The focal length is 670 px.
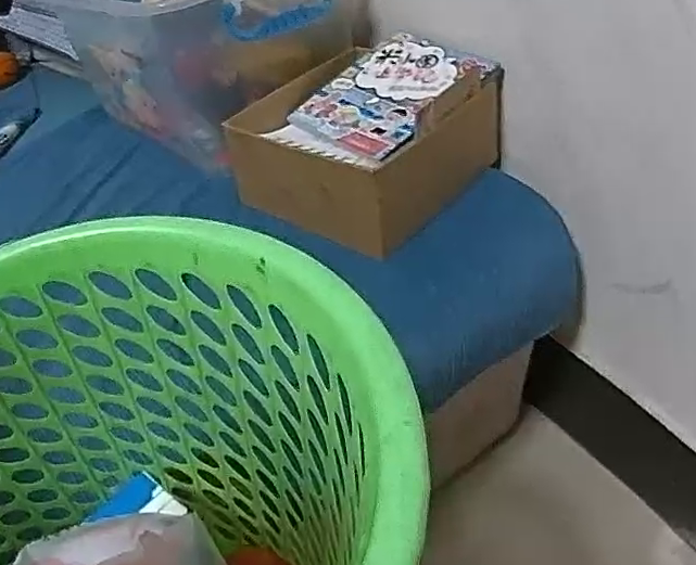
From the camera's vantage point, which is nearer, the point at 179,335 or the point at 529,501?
the point at 179,335

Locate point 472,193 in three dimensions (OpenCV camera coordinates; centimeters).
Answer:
(14.8, -10.5, 77.0)

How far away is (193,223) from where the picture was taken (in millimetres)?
278

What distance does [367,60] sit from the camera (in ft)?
2.710

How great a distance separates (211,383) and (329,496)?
82mm

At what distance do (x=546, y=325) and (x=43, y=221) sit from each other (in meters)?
0.634

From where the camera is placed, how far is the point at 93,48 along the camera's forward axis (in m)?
0.904

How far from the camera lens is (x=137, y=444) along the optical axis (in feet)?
1.155

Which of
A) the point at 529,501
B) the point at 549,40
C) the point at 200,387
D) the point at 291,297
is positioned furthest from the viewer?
the point at 529,501

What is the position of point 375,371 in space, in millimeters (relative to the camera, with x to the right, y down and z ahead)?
(9, 27, 207)

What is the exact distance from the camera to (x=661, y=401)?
762mm

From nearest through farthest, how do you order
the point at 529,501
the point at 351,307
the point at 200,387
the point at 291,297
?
the point at 351,307, the point at 291,297, the point at 200,387, the point at 529,501

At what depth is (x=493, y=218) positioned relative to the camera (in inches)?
29.06

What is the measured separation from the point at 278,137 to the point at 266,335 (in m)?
0.530

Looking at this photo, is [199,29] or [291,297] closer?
[291,297]

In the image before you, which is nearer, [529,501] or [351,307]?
[351,307]

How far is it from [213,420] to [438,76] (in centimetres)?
56.0

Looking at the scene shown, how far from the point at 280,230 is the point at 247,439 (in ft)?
1.418

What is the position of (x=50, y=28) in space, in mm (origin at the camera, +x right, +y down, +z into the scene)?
(-555, -541, 1197)

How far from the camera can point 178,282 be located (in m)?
0.285

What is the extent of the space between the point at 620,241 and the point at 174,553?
0.622 metres

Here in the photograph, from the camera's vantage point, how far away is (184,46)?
735 millimetres

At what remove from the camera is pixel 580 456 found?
90.7 cm
